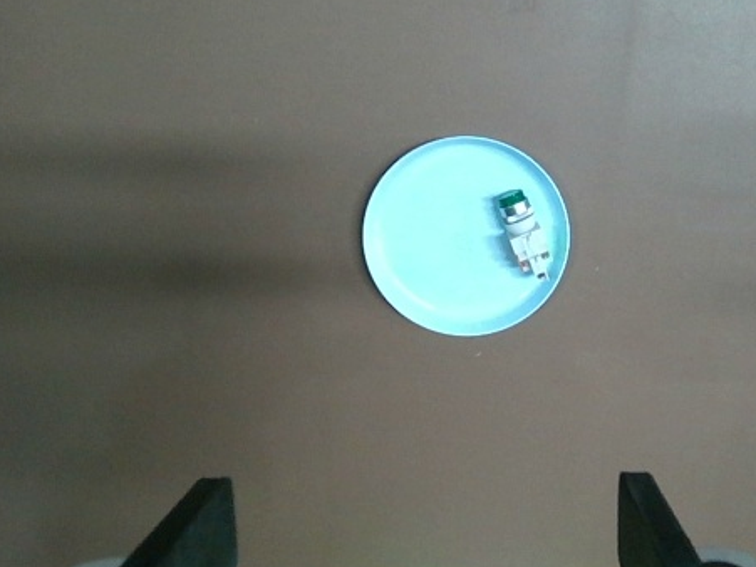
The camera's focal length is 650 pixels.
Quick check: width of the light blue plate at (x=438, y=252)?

18.5 centimetres

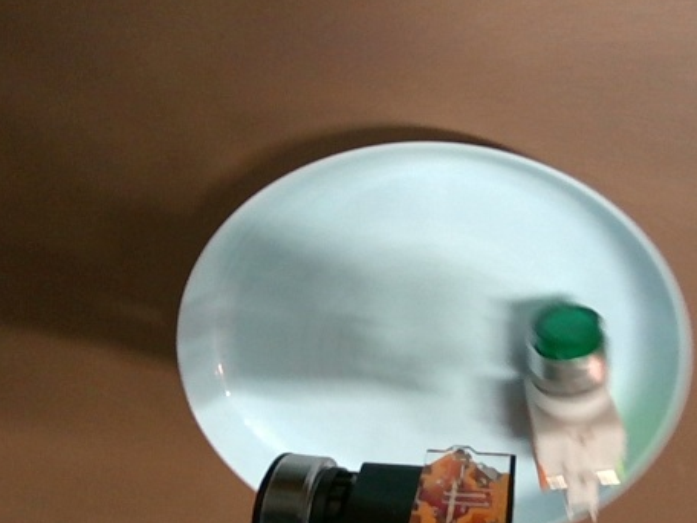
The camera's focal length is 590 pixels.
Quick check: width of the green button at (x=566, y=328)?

2.2 centimetres

